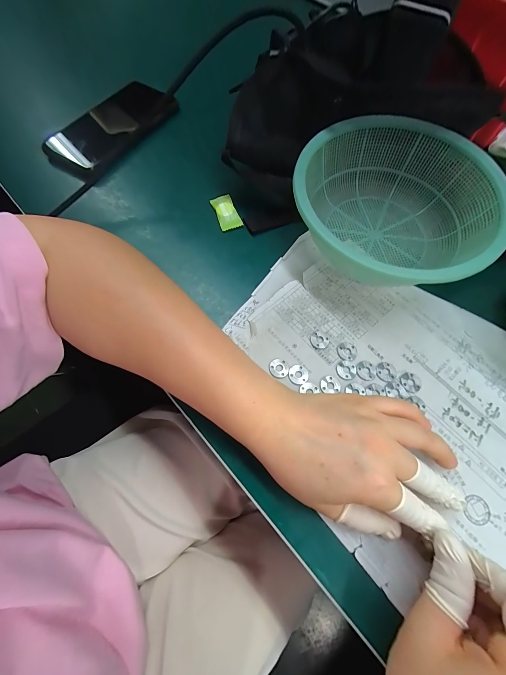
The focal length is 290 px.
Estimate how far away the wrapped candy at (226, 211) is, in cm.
31.5
